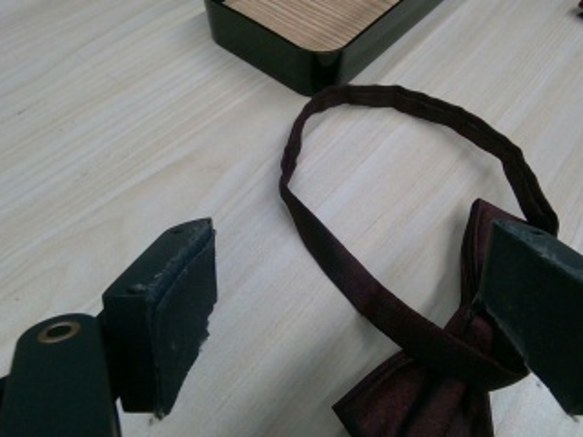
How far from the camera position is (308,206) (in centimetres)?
18.6

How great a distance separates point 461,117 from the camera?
203mm

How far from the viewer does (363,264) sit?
6.75 inches

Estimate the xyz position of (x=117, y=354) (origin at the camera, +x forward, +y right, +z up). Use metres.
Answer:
(0.071, -0.030, -0.024)

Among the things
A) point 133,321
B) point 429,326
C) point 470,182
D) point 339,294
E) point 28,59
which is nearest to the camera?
point 133,321

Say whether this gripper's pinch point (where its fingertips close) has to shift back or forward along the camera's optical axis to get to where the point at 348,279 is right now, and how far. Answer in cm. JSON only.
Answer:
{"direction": "forward", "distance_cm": 5.1}

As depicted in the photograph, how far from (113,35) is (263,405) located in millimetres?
229

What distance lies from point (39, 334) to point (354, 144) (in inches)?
6.60

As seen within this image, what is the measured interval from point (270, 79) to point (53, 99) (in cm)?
11.7

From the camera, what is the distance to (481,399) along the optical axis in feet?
0.438

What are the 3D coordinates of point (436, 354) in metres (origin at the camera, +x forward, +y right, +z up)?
(0.132, 0.050, -0.047)

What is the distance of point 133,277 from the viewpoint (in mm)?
74

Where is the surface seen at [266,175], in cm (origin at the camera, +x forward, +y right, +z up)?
(19.5, -1.2, 2.1)

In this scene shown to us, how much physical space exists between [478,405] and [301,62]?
17.4cm

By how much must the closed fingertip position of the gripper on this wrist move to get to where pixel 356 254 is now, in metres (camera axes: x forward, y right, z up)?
(0.061, 0.012, -0.008)

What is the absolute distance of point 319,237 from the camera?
171 millimetres

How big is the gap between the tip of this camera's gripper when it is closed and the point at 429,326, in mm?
48

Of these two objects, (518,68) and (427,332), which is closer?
(427,332)

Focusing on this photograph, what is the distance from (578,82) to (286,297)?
226 millimetres

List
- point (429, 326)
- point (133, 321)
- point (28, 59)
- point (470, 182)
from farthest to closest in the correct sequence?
point (28, 59)
point (470, 182)
point (429, 326)
point (133, 321)

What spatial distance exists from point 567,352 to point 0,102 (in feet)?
0.874

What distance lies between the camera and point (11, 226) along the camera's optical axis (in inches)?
7.08

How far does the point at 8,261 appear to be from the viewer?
172 millimetres

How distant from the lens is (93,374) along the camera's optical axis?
5.7 cm

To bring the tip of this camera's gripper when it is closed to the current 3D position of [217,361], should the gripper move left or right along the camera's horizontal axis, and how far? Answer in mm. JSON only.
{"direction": "left", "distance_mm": 44}

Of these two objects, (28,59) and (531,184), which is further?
(28,59)

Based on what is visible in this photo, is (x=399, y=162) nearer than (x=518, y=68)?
Yes
